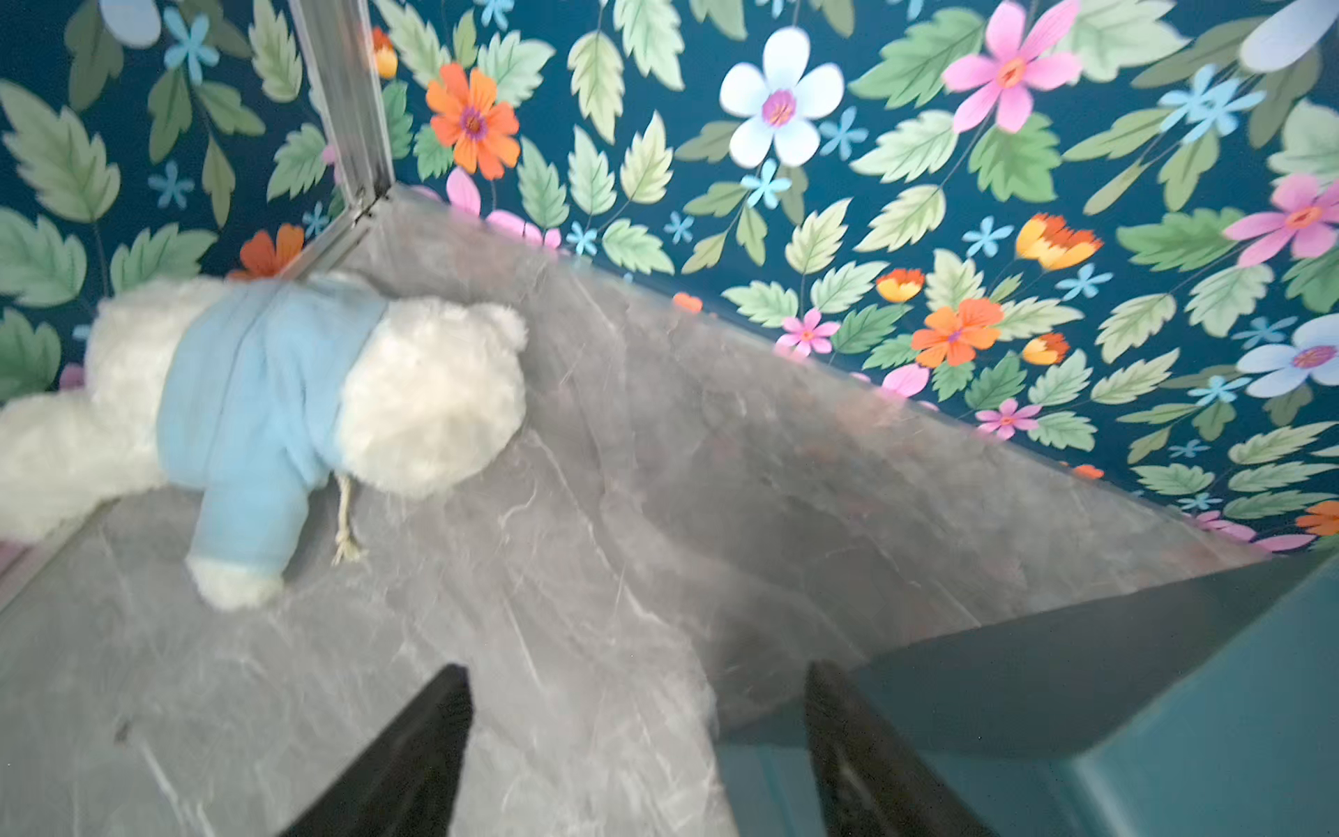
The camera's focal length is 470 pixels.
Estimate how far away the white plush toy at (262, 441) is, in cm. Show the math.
Real size: about 16.1 cm
Edge pixels: (262, 281), (262, 602)
Size in pixels = 602 - 281 = 321 px
Distance = focal length * real size / size in pixels = 470 * 16.1 / 321 = 23.6 cm
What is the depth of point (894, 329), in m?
0.47
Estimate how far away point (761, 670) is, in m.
0.32
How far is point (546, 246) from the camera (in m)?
0.48
